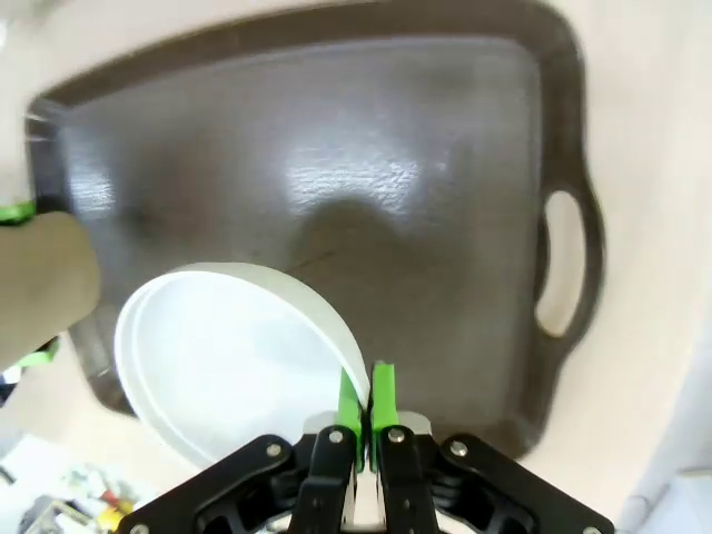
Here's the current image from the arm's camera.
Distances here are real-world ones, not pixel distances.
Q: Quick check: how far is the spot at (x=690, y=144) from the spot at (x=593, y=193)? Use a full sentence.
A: The spot at (x=690, y=144) and the spot at (x=593, y=193) sit about 8.5 cm from each other.
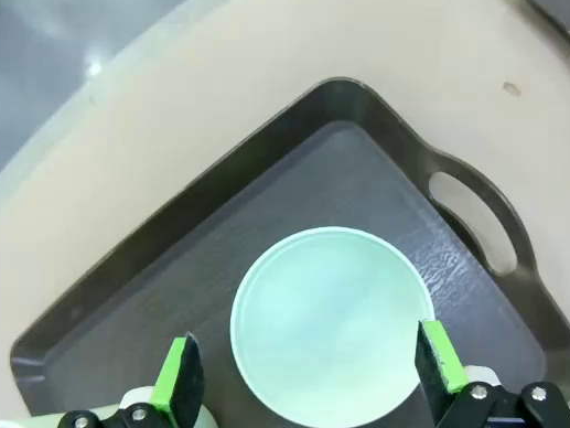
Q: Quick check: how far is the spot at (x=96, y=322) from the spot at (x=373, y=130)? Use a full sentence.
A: The spot at (x=96, y=322) and the spot at (x=373, y=130) sit about 26.6 cm from each other.
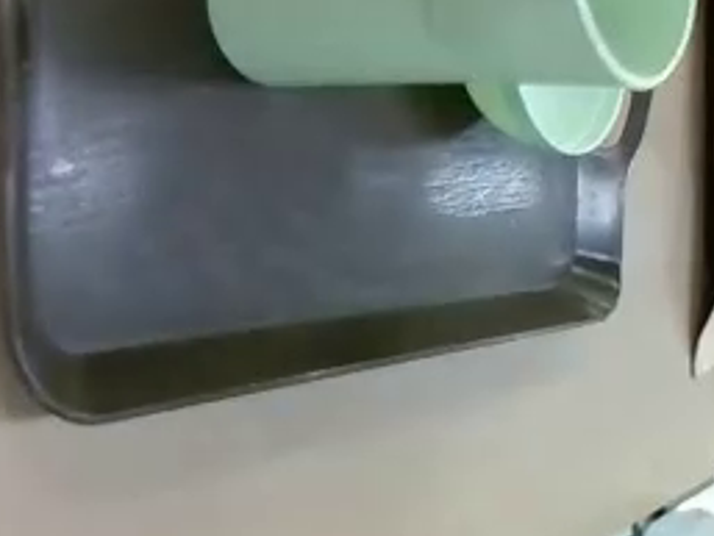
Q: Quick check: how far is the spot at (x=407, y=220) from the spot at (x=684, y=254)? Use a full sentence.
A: The spot at (x=407, y=220) and the spot at (x=684, y=254) sit about 33.3 cm from each other.
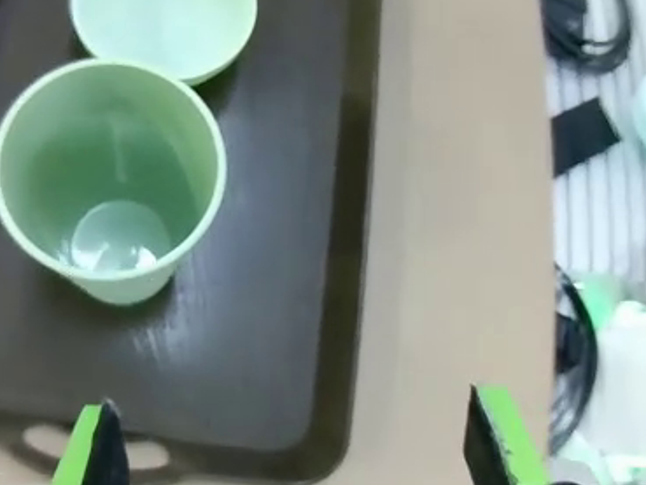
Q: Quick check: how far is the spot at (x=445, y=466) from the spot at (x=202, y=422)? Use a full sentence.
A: The spot at (x=445, y=466) and the spot at (x=202, y=422) sit about 16.3 cm from each other.
